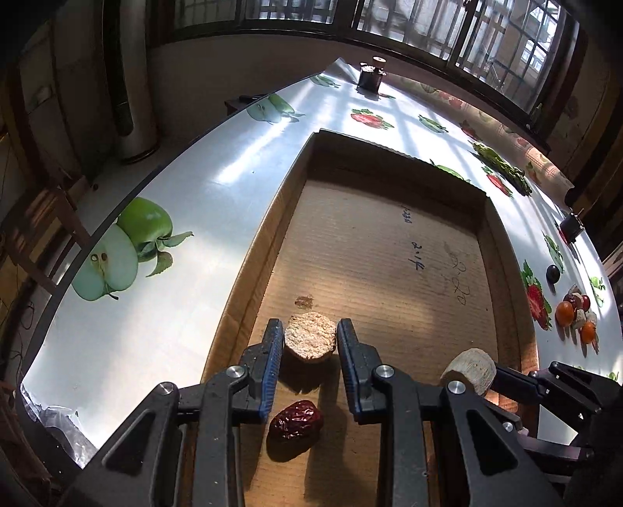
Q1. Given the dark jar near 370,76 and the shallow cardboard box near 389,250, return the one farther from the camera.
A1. The dark jar.

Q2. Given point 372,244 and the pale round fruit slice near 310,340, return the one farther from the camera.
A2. Point 372,244.

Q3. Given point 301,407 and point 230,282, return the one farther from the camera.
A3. Point 230,282.

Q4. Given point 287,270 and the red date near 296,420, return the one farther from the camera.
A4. Point 287,270.

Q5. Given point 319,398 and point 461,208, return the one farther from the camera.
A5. Point 461,208.

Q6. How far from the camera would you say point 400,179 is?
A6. 22.2 centimetres.

